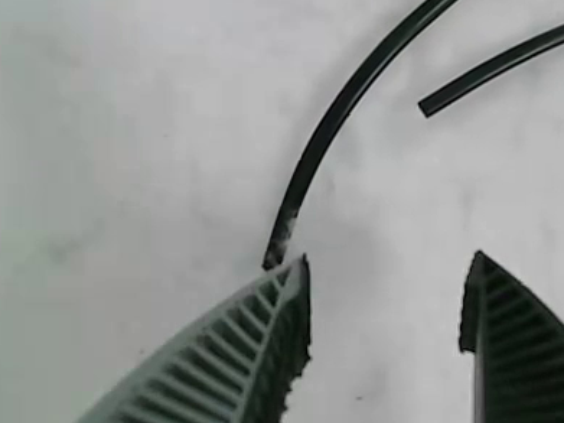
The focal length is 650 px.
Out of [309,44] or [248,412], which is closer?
[248,412]

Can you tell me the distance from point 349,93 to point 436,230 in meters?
0.04

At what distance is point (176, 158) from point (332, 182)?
0.04 meters

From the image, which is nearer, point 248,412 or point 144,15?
point 248,412

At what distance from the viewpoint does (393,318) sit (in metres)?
0.15

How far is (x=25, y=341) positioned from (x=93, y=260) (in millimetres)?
26

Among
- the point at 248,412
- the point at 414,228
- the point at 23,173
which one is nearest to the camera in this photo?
the point at 248,412

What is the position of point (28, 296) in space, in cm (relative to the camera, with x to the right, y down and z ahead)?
(-6.1, 2.0, 16.7)

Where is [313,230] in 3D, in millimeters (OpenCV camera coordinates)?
(7, 4, 149)

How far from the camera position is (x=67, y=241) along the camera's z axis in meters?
0.16

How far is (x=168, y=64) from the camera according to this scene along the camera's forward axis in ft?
0.51

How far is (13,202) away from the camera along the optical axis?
6.57 inches

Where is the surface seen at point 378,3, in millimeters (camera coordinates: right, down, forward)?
(21, -46, 142)

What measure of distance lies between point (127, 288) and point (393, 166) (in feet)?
0.23

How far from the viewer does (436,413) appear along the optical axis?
145 millimetres

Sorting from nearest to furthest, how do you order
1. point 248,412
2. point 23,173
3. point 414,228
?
point 248,412, point 414,228, point 23,173

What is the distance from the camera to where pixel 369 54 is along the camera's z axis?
14.3 centimetres

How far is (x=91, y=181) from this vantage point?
0.16 metres

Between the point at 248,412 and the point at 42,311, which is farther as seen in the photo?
the point at 42,311

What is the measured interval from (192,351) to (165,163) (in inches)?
2.41

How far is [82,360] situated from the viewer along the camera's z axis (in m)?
0.16

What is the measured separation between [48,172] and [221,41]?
5.3cm

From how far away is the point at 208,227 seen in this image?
0.509ft
